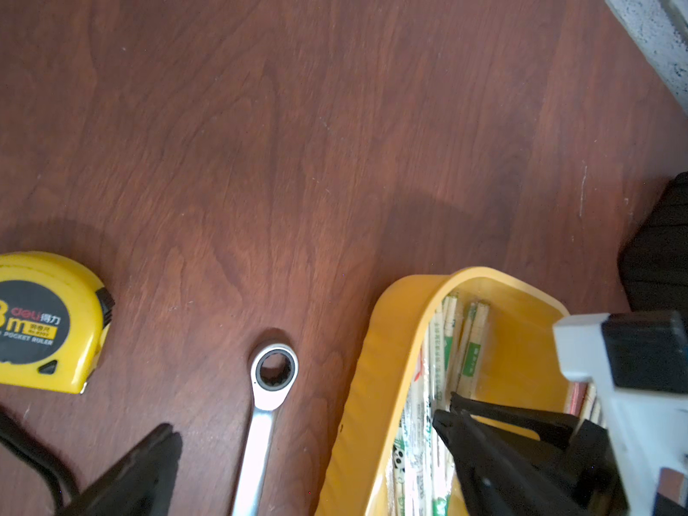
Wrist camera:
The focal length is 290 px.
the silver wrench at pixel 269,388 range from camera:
0.179 m
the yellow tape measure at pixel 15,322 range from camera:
0.110 m
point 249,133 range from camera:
0.175 m
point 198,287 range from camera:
0.166 m
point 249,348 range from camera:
0.182 m
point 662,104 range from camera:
0.409 m
